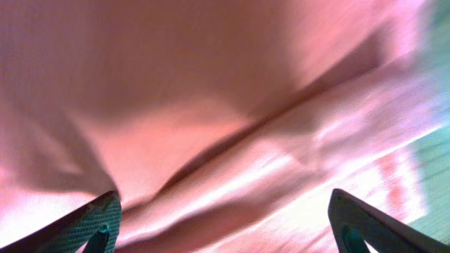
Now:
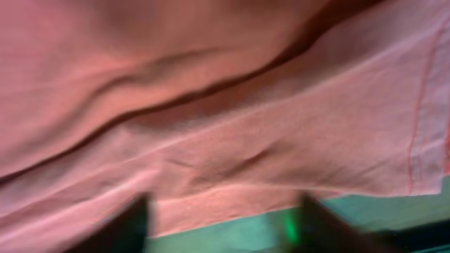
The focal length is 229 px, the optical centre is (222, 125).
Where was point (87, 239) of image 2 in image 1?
on the gripper
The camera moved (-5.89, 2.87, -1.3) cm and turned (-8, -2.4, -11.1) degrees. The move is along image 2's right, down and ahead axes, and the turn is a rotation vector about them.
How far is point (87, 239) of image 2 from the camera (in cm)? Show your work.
In image 1: it moves with the camera, so can't triangulate
Depth by eye ≈ 6.1 cm
